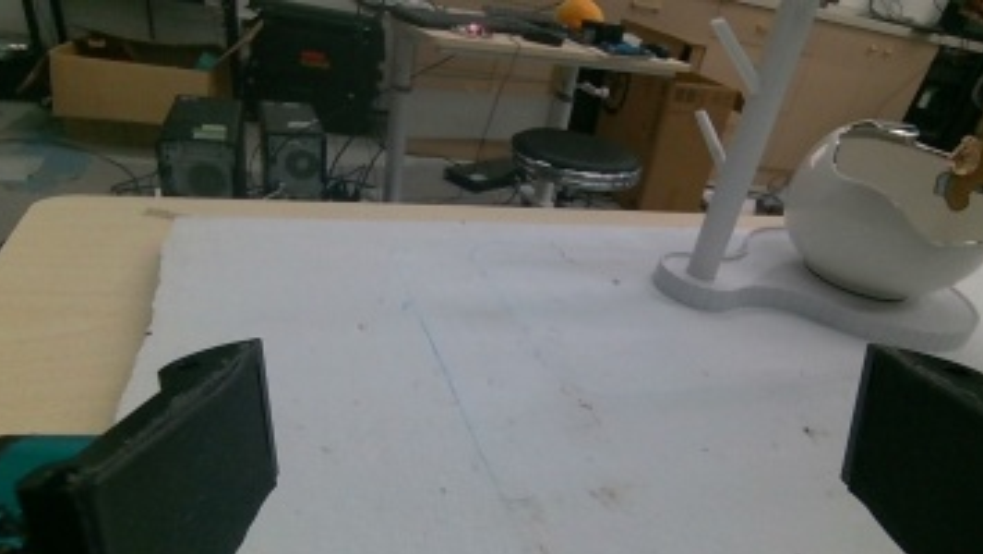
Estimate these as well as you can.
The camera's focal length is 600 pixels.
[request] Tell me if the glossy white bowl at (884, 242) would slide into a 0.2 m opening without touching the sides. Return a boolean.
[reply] true
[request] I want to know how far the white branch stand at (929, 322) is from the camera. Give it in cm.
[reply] 41.5 cm
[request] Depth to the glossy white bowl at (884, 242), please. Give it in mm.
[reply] 383 mm
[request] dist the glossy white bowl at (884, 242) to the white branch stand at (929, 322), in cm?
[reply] 7.9 cm
